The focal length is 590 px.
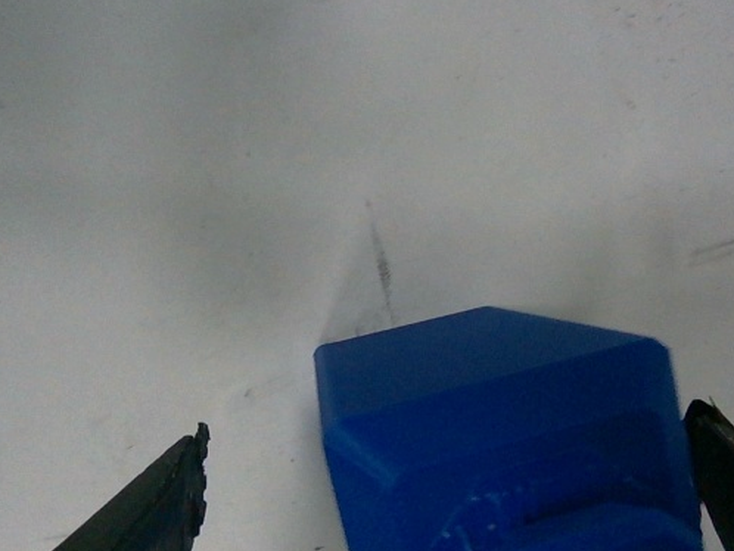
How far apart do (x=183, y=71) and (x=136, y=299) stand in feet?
0.173

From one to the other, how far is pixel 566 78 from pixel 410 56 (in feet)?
0.129

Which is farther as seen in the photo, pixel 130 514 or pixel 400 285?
pixel 400 285

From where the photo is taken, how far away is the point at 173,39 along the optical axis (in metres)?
0.135

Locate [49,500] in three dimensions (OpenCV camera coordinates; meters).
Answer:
(-0.072, 0.051, 0.131)

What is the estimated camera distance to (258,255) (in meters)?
0.136

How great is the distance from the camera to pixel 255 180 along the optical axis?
136 mm

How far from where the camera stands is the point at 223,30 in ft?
0.446

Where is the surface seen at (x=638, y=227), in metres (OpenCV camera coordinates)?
(0.069, -0.012, 0.149)

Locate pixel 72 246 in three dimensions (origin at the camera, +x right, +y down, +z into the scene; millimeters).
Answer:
(-66, -6, 132)

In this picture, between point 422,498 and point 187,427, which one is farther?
point 187,427

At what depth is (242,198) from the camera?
13.6 cm

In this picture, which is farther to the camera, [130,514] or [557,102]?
[557,102]

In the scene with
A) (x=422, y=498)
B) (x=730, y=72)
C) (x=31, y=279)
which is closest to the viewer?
(x=422, y=498)

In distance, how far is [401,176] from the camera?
141 millimetres

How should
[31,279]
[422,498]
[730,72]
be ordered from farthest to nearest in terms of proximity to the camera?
[730,72] > [31,279] > [422,498]

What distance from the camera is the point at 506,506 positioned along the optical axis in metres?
0.063

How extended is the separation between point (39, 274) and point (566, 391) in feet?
0.379

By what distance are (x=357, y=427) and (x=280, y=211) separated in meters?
0.077

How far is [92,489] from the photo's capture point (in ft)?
0.433

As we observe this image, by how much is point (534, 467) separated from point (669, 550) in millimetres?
16

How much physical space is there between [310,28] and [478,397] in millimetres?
102

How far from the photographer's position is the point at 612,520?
0.059 meters
